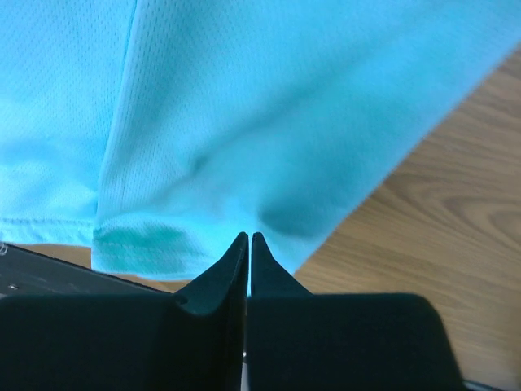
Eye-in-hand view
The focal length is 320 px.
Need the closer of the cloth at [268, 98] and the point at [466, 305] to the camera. The cloth at [268, 98]
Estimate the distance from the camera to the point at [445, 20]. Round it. 0.08 meters
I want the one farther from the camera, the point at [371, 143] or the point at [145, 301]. The point at [371, 143]
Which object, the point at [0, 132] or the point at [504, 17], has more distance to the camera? The point at [0, 132]
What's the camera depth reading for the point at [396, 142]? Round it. 0.11 meters
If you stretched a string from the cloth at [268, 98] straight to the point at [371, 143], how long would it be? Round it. 0.04 meters
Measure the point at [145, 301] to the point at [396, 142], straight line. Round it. 0.10 meters
